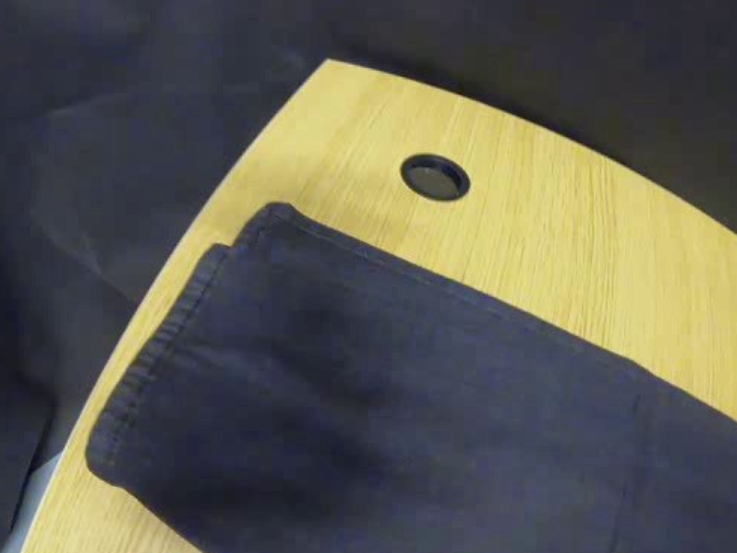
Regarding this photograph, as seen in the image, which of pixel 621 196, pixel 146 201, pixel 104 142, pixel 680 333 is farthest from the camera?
pixel 146 201

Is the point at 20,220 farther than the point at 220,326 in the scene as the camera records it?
Yes

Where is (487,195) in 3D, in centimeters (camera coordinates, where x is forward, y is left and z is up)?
(39.9, -10.1, 8.1)

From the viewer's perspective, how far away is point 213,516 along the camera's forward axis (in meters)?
0.210

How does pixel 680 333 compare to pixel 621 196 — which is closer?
pixel 680 333

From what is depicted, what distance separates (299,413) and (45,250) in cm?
57.3

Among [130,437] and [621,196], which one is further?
[621,196]

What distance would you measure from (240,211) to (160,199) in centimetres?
34.6

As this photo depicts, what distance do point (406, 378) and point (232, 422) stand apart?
108mm

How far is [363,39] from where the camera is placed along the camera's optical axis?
44.6 centimetres

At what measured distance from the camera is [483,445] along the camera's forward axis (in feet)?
0.879

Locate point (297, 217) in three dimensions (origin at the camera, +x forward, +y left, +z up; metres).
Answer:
(0.346, 0.050, 0.049)

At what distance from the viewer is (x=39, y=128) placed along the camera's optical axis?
46.3 cm

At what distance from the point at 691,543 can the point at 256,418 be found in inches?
13.06

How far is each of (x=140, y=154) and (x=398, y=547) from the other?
1.907ft

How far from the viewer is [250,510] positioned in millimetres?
218

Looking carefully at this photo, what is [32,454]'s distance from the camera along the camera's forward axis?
74.2 cm

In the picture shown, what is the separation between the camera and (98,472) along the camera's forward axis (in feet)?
0.677

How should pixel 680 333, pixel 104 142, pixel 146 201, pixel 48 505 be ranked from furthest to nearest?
pixel 146 201, pixel 104 142, pixel 680 333, pixel 48 505

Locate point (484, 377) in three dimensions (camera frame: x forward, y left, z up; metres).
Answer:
(0.296, -0.075, -0.071)

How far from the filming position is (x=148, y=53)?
455 mm

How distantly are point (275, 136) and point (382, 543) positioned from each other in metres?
0.370

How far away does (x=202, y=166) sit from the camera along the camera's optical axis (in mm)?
618
